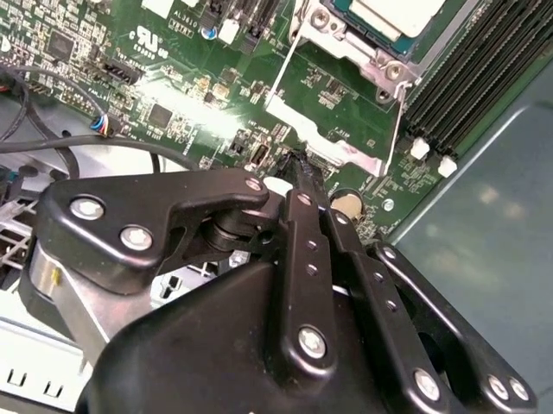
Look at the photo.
Judging from the image, how far is the socket at (341, 39) from the point at (509, 116)? Tell me briefly. Straight-line distance, the socket at (341, 39) to the point at (509, 116): 10.3 cm.
So how far is the point at (152, 144) from the point at (66, 245)? Tell me briefly. The straight-line distance between the point at (152, 144) and the point at (66, 245) is 13.8 cm.
In this picture, how far from the camera is the point at (66, 245)? Tell me briefly. In camera coordinates, the point at (66, 245) has a depth of 6.7 cm.
